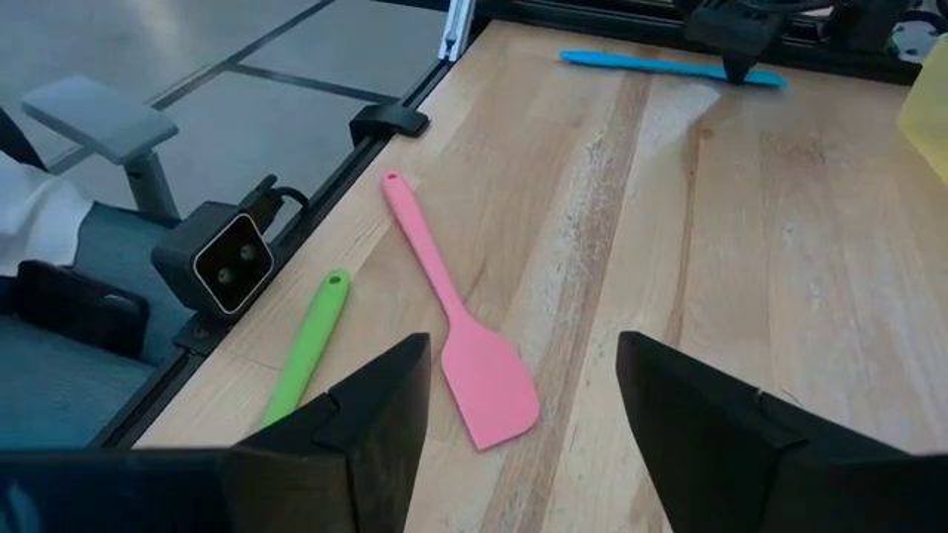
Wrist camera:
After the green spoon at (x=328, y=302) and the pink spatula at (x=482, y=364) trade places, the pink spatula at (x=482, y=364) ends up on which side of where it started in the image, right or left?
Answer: Left.
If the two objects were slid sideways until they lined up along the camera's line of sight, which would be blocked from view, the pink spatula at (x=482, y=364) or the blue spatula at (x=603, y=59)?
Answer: The blue spatula.
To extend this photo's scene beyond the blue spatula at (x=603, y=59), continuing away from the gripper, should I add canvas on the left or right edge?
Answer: Right.
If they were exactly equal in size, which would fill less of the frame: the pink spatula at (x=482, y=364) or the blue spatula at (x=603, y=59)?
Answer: The blue spatula.
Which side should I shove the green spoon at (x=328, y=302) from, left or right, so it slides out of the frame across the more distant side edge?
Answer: Left.
